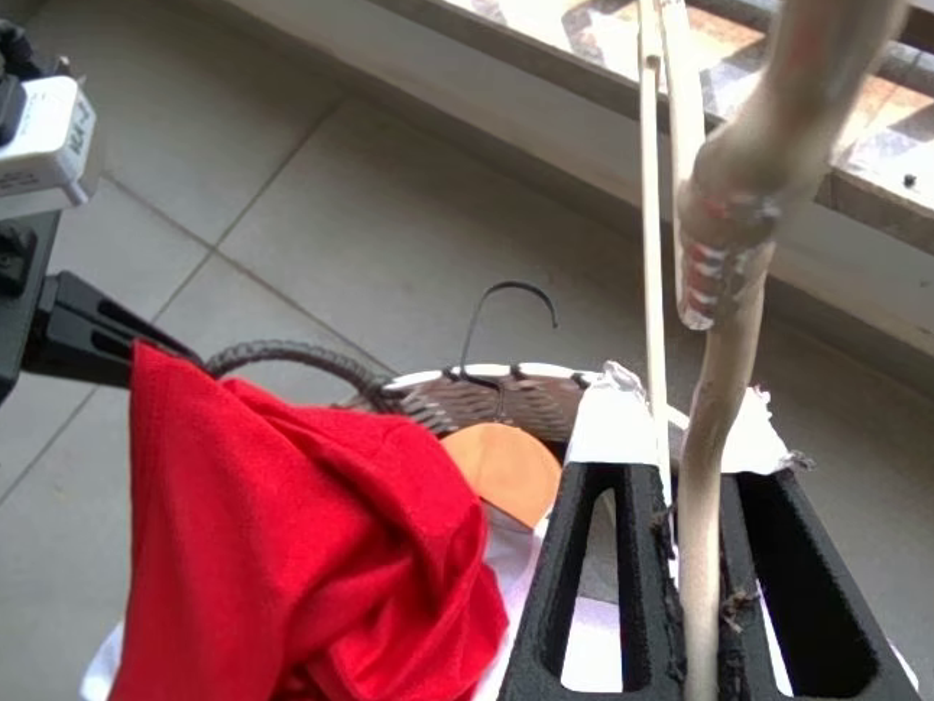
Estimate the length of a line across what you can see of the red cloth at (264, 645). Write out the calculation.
Real size ≈ 16.1 cm
Edge pixels: (125, 626), (480, 675)
Apparent size = √((480 − 125)² + (675 − 626)²) = 358 px
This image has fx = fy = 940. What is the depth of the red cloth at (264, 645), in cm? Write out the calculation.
Distance = focal length × real size ÷ apparent size = 940 × 16.1 ÷ 358 = 42.3 cm
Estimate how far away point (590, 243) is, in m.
0.958
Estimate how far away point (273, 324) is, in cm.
104.1
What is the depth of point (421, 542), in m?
0.430
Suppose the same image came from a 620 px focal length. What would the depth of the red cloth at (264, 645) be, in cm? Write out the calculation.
Distance = focal length × real size ÷ apparent size = 620 × 16.1 ÷ 358 = 27.9 cm
